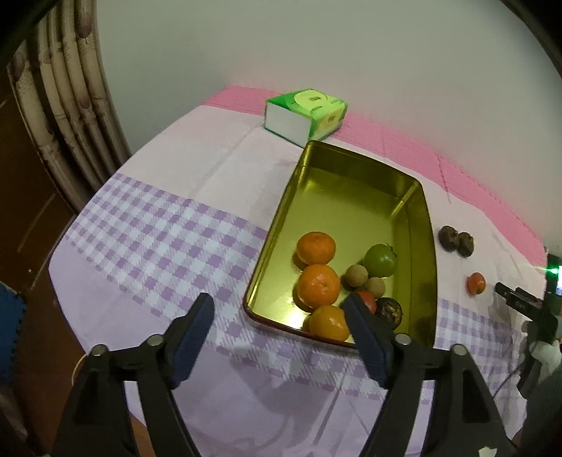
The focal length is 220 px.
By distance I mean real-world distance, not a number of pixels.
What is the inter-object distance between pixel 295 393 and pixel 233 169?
28.1cm

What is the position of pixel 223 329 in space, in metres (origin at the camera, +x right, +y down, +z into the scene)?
(-0.051, 0.083, 0.183)

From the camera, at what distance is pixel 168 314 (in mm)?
181

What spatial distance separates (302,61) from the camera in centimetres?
37.4

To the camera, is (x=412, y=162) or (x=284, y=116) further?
(x=412, y=162)

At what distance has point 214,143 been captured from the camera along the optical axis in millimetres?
322

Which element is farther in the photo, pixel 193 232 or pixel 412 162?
pixel 412 162

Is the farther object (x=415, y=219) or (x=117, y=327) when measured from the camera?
(x=415, y=219)

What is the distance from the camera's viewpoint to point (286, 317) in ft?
0.638

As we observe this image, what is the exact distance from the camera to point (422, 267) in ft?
0.694

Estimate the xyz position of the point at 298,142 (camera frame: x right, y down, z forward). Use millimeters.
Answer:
(31, -161, 333)

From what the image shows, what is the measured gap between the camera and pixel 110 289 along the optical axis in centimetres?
18.2

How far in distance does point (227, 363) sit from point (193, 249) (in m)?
0.122

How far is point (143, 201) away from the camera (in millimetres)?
248

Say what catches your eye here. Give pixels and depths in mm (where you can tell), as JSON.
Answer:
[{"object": "green tissue box", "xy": [305, 116], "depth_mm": 291}, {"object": "gold tin tray", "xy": [354, 191], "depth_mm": 291}, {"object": "curtain", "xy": [66, 105]}, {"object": "red tomato", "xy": [367, 299]}, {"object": "green tomato", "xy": [380, 261], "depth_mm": 204}, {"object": "dark round fruit", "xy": [390, 310], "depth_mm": 184}]

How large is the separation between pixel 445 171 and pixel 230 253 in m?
0.495

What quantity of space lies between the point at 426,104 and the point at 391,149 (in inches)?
6.32

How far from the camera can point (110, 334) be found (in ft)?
0.515
